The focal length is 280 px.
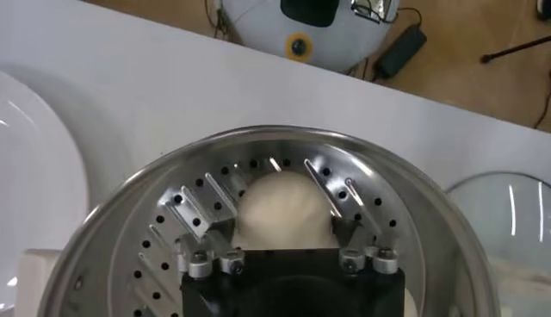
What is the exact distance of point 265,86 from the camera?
1.240 ft

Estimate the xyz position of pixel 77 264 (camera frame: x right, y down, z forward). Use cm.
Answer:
(-12.1, 6.1, 17.0)

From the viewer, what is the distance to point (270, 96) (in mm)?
380

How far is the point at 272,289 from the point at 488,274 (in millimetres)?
149

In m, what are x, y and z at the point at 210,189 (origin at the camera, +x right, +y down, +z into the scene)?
(-0.056, 0.021, 0.238)

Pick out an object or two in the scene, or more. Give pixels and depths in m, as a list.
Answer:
- bun (284, 211): 0.232 m

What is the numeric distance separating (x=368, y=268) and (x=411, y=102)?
1.023 ft

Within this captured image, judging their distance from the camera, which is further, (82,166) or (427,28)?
(427,28)

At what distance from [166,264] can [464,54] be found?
55.64 inches

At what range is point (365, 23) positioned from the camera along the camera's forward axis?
0.912 m

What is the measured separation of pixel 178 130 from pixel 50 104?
162mm

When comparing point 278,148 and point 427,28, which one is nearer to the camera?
point 278,148

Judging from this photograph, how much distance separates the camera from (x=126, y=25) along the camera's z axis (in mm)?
354

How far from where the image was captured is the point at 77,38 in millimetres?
350

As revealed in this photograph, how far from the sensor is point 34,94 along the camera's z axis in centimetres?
32.7

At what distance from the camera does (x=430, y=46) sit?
46.29 inches

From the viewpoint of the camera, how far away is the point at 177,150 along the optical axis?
0.601 ft

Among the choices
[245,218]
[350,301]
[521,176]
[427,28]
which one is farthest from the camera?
[427,28]
